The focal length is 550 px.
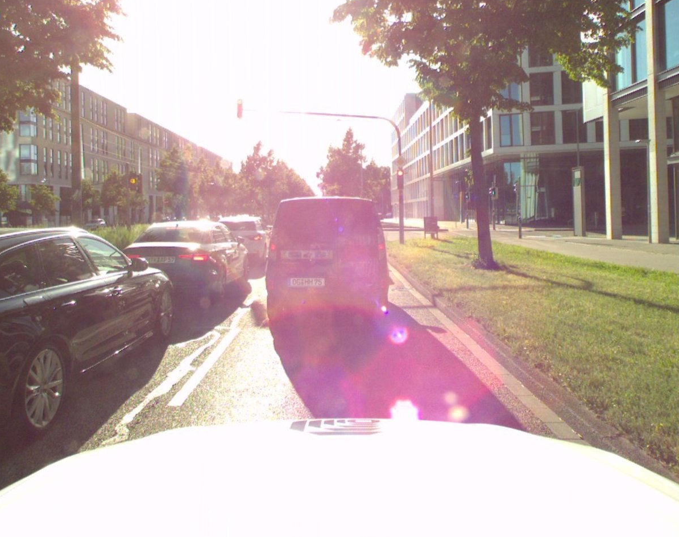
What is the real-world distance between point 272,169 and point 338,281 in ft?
202

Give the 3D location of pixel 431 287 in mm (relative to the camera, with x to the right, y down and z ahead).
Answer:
(1731, 325, 10479)

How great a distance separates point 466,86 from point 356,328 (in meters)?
7.94

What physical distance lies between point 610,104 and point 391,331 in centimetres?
2650

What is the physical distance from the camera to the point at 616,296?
8.91 m

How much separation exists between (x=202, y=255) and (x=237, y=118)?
15.0m

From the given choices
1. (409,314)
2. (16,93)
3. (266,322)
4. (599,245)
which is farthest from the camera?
(599,245)

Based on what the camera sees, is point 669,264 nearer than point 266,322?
No

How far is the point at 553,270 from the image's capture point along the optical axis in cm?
1305

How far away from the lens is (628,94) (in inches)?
1055

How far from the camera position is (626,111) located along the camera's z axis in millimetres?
29682

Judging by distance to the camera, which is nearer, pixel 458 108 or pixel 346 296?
pixel 346 296

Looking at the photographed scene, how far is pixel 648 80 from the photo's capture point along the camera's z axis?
2489cm

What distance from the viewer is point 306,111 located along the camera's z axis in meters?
23.0

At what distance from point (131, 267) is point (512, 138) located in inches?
1869

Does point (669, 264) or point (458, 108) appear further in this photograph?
point (669, 264)

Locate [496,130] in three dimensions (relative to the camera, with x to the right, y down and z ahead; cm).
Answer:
(1396, -1216, 4842)

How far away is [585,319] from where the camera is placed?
280 inches

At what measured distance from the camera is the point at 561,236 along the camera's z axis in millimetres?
32267

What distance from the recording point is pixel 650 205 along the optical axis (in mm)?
24730

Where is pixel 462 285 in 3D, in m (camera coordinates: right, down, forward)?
(2.25, 0.27, 10.29)

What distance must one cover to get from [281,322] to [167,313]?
1.65 meters

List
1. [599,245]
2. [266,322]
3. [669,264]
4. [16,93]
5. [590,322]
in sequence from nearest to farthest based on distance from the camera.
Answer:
[590,322] < [266,322] < [16,93] < [669,264] < [599,245]
